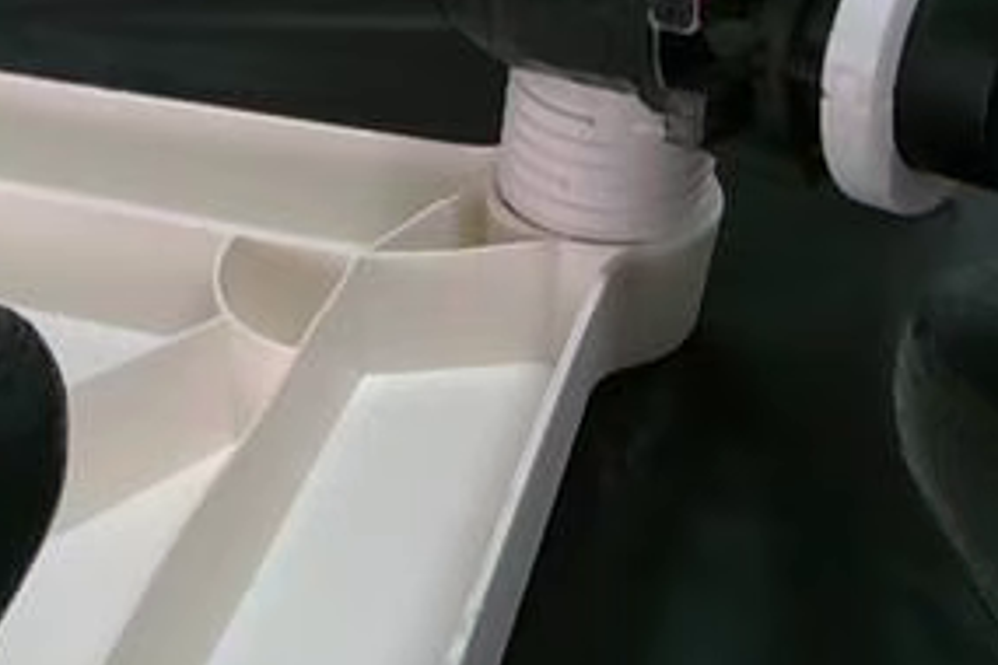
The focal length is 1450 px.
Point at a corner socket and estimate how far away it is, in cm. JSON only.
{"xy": [597, 169], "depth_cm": 32.2}
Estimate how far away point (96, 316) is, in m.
0.36
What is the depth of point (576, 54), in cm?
29.7
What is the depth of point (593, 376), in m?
0.33
